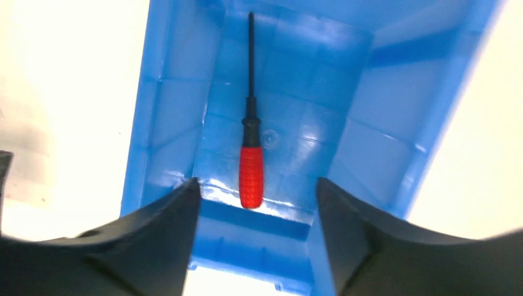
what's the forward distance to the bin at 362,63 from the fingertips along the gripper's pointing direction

About 12.6 cm, forward only.

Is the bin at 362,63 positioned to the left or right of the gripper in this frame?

Hmm, right.

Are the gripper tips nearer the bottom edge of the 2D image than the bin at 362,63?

Yes.

